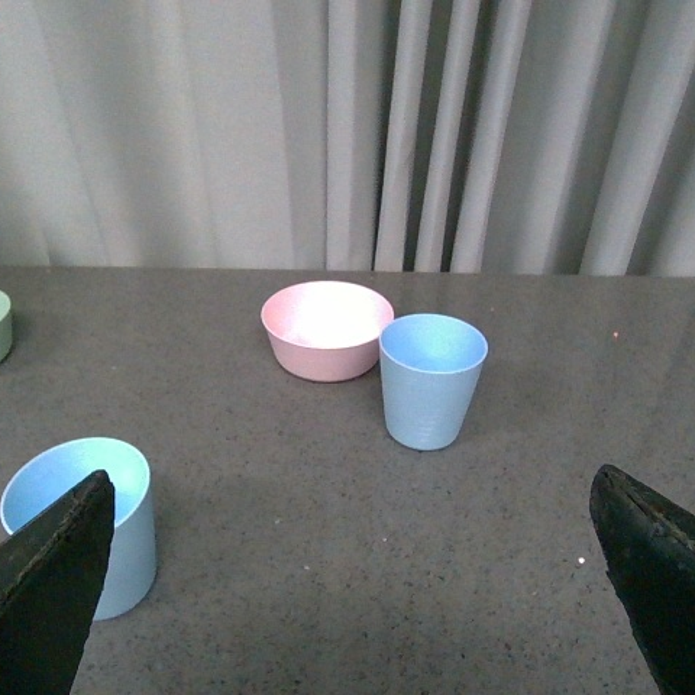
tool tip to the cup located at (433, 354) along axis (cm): 32
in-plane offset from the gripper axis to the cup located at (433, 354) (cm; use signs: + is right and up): (+9, -16)
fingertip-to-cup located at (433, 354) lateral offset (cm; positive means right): +9
